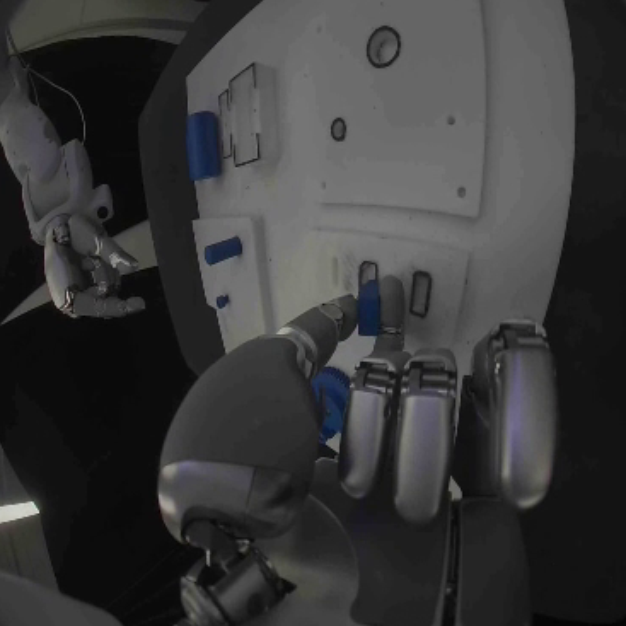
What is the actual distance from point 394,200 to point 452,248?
0.130 ft

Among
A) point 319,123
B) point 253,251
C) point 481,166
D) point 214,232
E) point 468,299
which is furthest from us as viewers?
point 214,232

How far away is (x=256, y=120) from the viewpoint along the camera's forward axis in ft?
0.53

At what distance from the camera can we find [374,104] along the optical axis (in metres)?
0.11

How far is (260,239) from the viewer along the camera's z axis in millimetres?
221

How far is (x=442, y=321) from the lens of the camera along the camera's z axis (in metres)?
0.13

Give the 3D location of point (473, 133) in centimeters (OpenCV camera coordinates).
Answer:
(7.6, -7.2, 8.4)

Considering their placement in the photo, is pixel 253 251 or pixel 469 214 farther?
pixel 253 251

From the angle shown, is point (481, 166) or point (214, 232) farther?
point (214, 232)

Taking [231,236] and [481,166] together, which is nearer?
[481,166]

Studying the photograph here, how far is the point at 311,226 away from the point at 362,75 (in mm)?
96

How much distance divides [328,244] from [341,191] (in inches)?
1.31

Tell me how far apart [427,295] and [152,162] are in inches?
21.91

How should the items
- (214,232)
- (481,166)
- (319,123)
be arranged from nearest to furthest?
(481,166)
(319,123)
(214,232)

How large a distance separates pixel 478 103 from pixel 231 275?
0.853ft

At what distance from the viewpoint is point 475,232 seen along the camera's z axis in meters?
0.11

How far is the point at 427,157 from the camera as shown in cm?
10.4

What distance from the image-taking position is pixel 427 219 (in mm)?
122

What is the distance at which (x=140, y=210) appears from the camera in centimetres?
117.6

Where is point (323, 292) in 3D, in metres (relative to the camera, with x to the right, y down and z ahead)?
(0.008, -0.013, 0.186)

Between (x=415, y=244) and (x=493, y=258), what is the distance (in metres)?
0.05

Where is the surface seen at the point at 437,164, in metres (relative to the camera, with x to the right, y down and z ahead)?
(0.063, -0.063, 0.102)

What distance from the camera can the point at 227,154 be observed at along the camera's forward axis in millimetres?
203
